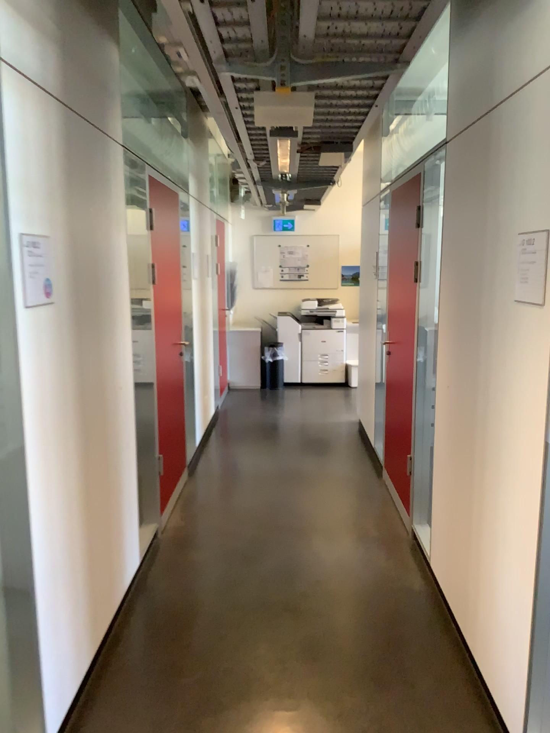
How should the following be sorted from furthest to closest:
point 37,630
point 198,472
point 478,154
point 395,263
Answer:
point 198,472 > point 395,263 > point 478,154 > point 37,630

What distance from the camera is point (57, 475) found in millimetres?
2025

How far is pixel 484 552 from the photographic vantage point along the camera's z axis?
2.26 m

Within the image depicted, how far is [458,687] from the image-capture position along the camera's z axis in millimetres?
2338

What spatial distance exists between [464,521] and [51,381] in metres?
1.71

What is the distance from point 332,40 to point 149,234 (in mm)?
1710

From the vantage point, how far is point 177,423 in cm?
373

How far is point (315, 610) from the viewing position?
112 inches

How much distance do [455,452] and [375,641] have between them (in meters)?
0.88

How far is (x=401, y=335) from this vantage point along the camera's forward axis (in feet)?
12.0

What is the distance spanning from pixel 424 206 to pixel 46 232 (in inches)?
81.7

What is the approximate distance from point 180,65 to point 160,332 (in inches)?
62.1

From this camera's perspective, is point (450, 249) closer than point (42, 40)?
No

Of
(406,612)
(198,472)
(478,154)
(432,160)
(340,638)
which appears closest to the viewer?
(478,154)

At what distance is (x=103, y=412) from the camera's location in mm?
2582

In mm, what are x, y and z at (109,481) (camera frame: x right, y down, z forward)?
(-700, 521, 2602)

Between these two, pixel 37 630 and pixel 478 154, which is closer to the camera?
pixel 37 630

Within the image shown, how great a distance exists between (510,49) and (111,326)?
6.00 feet

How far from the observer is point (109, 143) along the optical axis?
2592 millimetres

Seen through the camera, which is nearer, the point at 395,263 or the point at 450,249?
the point at 450,249

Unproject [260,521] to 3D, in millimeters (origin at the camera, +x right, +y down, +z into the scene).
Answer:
(-82, 1020, 3842)

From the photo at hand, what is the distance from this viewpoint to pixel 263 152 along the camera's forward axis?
378cm

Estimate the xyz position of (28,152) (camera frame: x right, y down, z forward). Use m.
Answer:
(-0.71, -0.60, 1.77)
